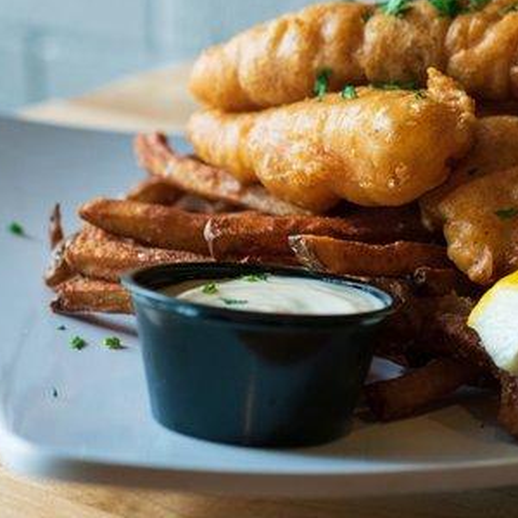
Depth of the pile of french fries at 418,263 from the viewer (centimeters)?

around 58.1 centimeters

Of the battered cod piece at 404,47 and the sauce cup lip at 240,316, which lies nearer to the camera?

the sauce cup lip

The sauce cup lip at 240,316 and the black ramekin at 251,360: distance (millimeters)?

around 11 millimeters

